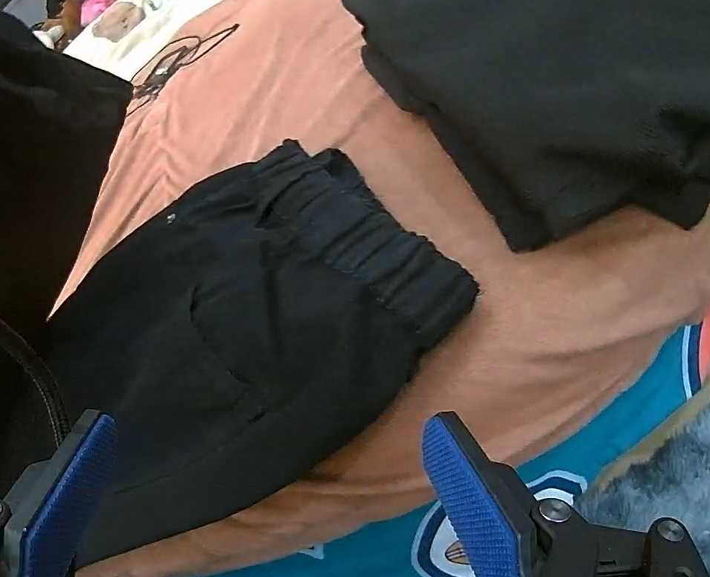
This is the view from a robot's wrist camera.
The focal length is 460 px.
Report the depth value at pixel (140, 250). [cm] 35.6cm
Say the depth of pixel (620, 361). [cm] 27.0cm
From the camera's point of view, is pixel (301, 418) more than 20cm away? yep
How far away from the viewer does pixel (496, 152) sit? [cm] 29.0cm
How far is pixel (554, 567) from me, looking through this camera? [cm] 6.4cm
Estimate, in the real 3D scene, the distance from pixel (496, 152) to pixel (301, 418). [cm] 20.3cm
